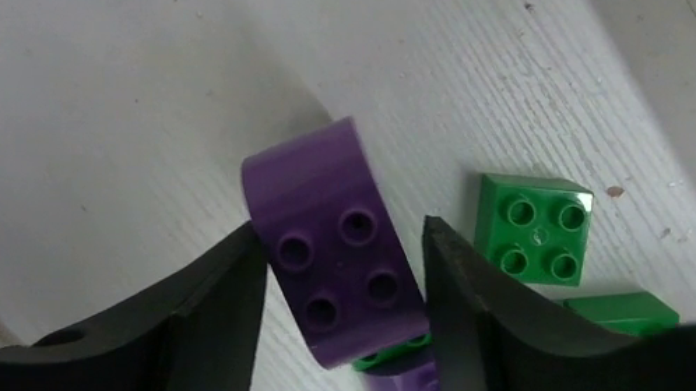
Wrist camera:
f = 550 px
the rounded purple lego @ column 331, row 254 major axis length = 57 mm.
object width the rounded purple lego @ column 331, row 254 = 30 mm.
the square green lego @ column 534, row 229 camera distance = 173 mm.
